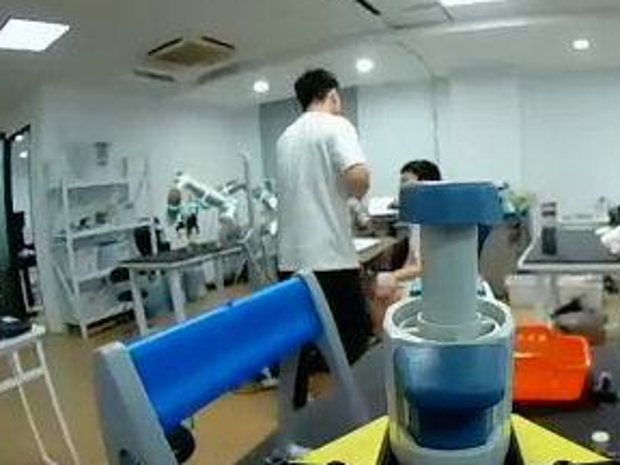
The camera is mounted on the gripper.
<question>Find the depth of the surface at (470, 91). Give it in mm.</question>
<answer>5117 mm</answer>
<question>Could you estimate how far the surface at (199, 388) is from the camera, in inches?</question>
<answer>13.9 in</answer>
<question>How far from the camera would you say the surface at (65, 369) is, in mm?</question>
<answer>3214 mm</answer>
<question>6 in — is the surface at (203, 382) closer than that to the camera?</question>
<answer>no</answer>
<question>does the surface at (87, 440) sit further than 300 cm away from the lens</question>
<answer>no</answer>
